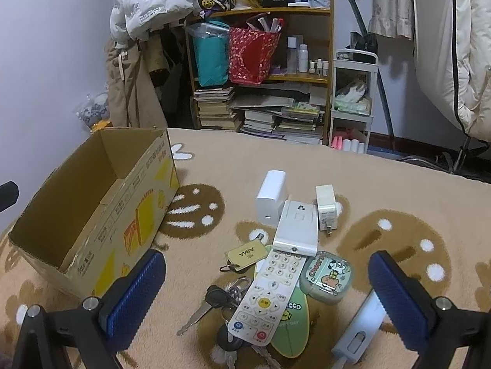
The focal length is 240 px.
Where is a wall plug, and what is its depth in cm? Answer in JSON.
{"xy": [325, 204], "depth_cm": 29.4}
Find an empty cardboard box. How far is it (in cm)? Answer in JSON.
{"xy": [73, 232], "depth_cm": 27.5}
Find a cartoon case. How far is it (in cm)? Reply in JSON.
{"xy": [328, 277], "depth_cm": 23.3}
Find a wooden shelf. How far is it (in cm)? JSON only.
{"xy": [300, 78], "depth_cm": 99.1}
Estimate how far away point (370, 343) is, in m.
0.186
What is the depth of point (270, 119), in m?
1.151
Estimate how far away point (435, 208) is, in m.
0.328
